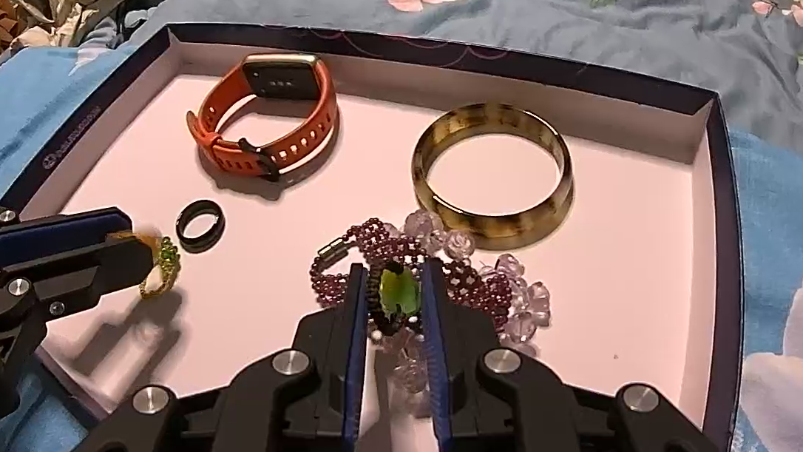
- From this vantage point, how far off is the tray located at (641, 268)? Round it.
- about 14 centimeters
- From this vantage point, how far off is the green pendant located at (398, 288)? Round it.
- about 12 centimeters
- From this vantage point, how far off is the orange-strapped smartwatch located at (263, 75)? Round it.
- about 21 centimeters
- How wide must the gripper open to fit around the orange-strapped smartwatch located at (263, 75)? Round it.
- about 7 centimeters
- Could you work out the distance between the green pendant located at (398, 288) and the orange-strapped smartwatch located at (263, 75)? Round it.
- about 14 centimeters
